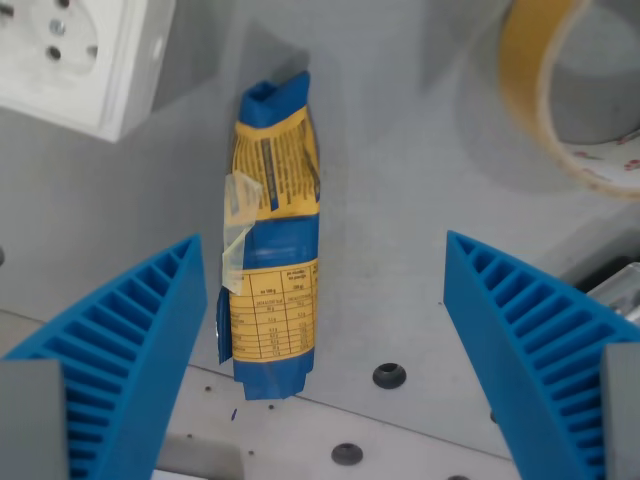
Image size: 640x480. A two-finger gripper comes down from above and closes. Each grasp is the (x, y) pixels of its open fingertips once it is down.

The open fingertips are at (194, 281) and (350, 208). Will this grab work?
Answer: Yes

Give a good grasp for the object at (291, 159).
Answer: [[203, 239], [342, 241]]

